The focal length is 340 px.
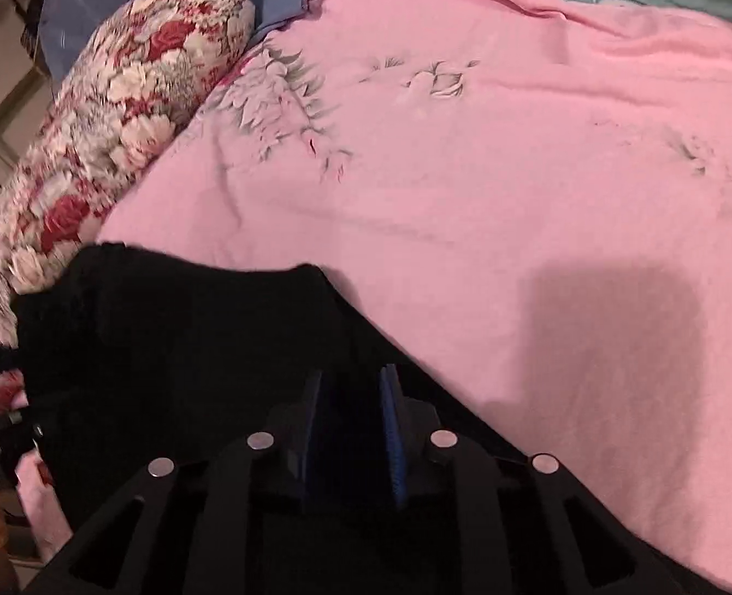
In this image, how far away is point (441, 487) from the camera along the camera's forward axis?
0.07m

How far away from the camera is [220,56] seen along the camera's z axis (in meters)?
0.36

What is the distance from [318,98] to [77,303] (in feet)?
0.89

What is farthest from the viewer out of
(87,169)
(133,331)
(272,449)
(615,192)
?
(87,169)

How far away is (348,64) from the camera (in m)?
0.26

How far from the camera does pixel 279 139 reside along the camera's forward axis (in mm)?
245

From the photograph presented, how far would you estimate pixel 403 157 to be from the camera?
7.36 inches

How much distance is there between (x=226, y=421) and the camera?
135 mm

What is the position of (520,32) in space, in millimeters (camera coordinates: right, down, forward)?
(135, -224, 198)

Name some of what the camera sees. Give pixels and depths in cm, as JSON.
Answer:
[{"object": "pants", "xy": [167, 329], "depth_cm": 17.1}, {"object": "bolster", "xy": [129, 116], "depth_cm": 30.0}]

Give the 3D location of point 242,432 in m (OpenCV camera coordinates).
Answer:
(-0.053, 0.059, 0.131)

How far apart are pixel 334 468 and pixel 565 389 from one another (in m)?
0.09

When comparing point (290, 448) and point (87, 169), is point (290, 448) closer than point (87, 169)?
Yes

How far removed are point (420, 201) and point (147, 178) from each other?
14.21 inches

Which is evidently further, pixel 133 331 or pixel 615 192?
pixel 133 331

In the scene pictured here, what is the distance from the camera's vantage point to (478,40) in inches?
8.31

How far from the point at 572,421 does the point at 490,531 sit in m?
0.08

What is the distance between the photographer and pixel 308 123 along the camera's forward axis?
238 millimetres
